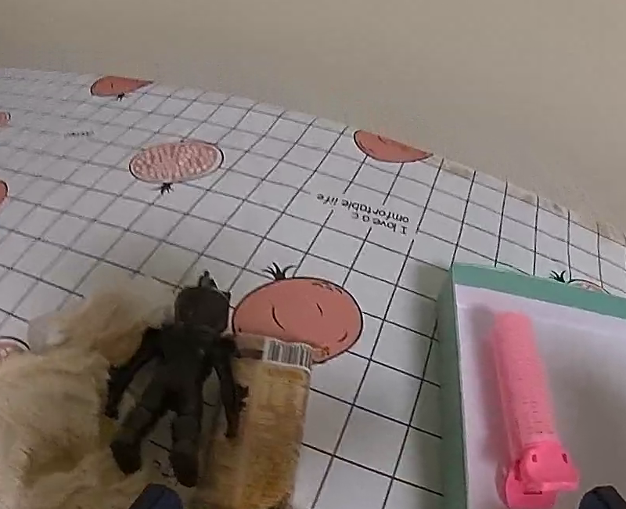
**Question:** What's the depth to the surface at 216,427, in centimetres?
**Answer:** 18.5 centimetres

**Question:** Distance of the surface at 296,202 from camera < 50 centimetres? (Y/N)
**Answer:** Y

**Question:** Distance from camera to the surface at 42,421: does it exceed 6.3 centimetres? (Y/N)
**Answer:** Y

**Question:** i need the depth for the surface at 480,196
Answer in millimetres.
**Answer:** 371 millimetres

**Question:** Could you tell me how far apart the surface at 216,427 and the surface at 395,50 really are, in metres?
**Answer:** 0.367 metres

